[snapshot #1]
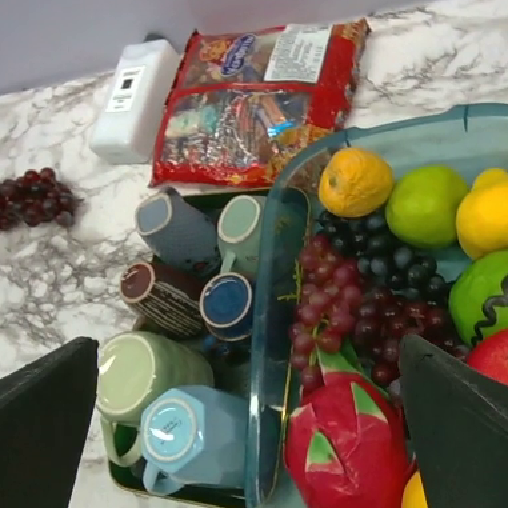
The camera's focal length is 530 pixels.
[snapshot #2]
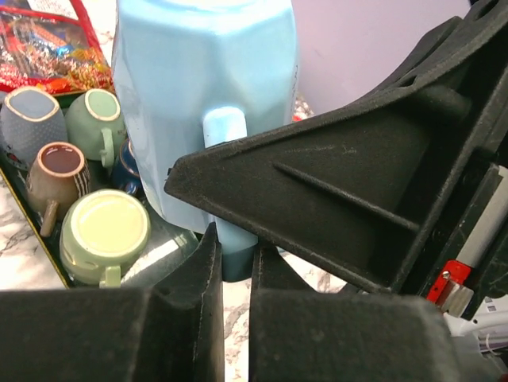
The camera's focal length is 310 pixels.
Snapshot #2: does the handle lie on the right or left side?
left
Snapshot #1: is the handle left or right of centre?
left
